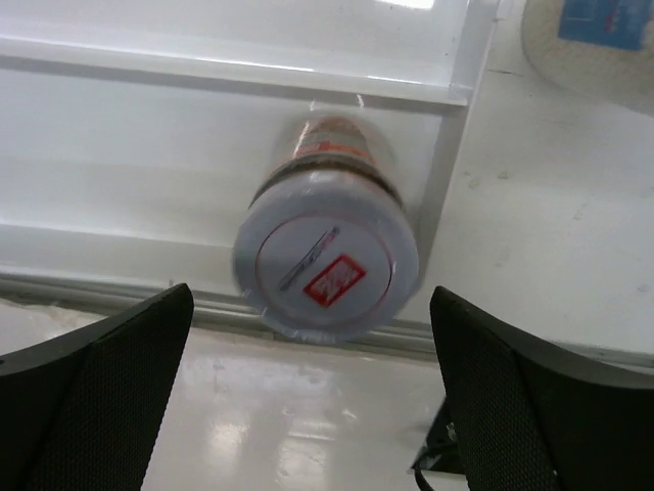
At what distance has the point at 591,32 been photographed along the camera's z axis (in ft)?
0.414

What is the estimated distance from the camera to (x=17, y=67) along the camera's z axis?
0.191 metres

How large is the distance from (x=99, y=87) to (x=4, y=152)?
71 mm

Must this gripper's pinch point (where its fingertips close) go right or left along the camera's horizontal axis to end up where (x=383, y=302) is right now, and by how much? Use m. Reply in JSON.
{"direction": "right", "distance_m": 0.025}

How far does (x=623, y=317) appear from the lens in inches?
10.05

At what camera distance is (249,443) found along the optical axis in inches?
13.14

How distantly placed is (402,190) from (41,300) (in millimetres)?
254

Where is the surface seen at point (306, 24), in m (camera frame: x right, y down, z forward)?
(-0.009, -0.101, 0.176)

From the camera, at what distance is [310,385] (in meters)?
0.294

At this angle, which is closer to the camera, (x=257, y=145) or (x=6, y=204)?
(x=257, y=145)

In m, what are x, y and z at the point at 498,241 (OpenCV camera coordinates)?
(0.100, -0.006, 0.232)

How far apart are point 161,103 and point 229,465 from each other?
0.305 m

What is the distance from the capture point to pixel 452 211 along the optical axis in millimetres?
224

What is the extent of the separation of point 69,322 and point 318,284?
23.0 cm

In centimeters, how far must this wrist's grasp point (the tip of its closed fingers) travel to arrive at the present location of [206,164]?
10.6

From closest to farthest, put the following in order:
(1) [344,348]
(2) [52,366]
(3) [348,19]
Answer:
(2) [52,366] → (3) [348,19] → (1) [344,348]

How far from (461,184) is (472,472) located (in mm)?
149

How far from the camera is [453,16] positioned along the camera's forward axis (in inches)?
6.78

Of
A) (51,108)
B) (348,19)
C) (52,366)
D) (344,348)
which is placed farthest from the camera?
(344,348)

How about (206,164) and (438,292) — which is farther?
(206,164)

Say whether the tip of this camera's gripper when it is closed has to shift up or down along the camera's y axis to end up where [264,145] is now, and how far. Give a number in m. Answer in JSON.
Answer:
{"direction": "up", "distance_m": 0.071}

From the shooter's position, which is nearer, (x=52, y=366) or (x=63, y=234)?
(x=52, y=366)

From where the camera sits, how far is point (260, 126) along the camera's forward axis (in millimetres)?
201

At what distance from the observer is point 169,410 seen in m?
0.317

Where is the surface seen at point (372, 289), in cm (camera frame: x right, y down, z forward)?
(1.5, 1.3, 13.2)

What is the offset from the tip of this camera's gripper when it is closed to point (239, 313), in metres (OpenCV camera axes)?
(-0.053, 0.025, 0.121)

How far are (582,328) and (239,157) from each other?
0.243 metres
